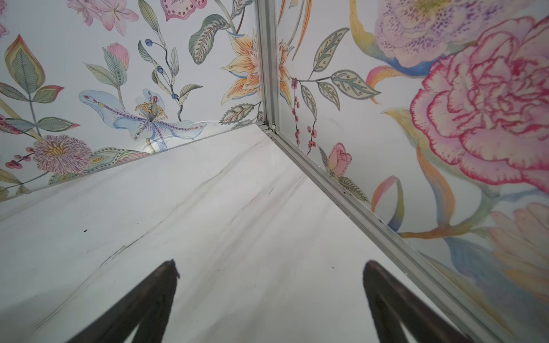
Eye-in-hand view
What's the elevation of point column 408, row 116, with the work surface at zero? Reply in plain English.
Its height is 11.6 cm.
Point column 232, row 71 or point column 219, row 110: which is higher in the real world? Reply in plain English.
Point column 232, row 71 is higher.
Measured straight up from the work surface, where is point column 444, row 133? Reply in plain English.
Its height is 11.3 cm.
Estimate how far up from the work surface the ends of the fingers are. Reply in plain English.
The tips are 12.7 cm up.
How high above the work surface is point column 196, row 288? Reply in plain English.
Its height is 0.0 cm.
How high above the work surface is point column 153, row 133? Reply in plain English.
Its height is 1.7 cm.
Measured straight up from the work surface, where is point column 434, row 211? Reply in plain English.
It's 2.7 cm up.
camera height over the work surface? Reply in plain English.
It's 22.3 cm up.
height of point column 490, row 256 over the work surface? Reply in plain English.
Its height is 1.9 cm.
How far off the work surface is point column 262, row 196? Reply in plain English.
Its height is 0.0 cm.
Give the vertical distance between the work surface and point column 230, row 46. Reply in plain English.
Its height is 16.5 cm.
